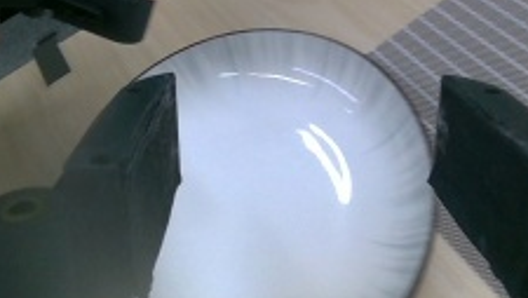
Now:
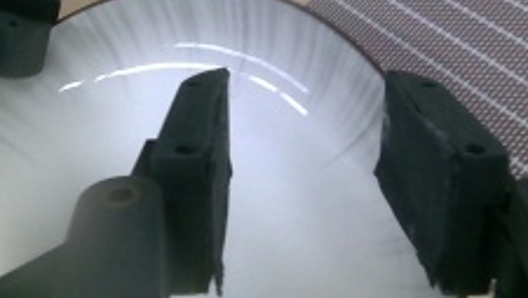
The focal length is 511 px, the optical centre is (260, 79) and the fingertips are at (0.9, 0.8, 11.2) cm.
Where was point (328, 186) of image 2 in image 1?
[353, 191]
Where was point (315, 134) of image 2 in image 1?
[357, 135]
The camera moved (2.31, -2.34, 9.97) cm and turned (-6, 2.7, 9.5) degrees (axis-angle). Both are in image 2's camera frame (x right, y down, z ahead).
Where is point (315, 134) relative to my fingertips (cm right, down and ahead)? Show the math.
Match in image 1: (357, 135)
Lens distortion: small
Corrected for the turn = (357, 135) rotated by (6, -2.7, -9.5) degrees = (335, 67)
Parallax in y = 67 - 134 = -67 px
Pixels from centre = 67 - 79 = -12 px
Depth = (focal length * move down - pixels from centre * move ahead) / parallax = (511 * (-2.34) - (-12) * 9.97) / (-67) = (-1195.74 - (-119.64)) / (-67) = -1076.1 / (-67) = 16.1 cm
Right of the camera = (x - centre x) * depth / focal length = (315 - 260) * 16.1 / 511 = 1.7 cm
Down from the camera = (y - centre y) * depth / focal length = (134 - 79) * 16.1 / 511 = 1.7 cm
Offset = (right, down, depth) - fingertips = (1.7, 1.7, 16.1) - (0.9, 0.8, 11.2) = (0.8, 0.9, 4.9) cm
If I closed now, would that point be between the fingertips? no
